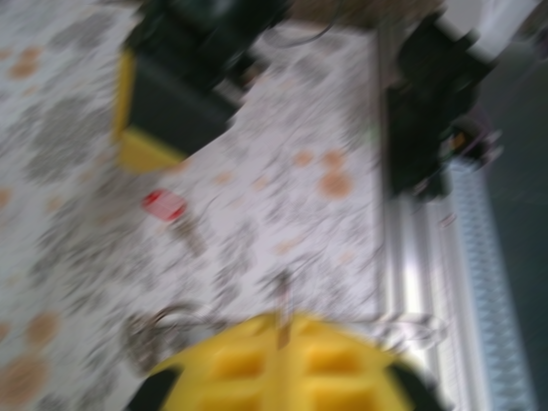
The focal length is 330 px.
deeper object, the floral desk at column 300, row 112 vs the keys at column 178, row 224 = the floral desk
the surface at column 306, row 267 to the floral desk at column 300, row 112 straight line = 9.2 in
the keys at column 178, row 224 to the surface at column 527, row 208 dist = 16.3 in
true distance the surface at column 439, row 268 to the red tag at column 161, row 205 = 12.4 in
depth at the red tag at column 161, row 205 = 15.0 in
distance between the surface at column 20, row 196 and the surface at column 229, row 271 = 10.3 in
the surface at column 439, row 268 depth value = 14.0 in
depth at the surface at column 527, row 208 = 15.8 in
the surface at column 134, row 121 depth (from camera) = 6.7 in
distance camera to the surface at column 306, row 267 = 13.7 in
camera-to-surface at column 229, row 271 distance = 13.5 in
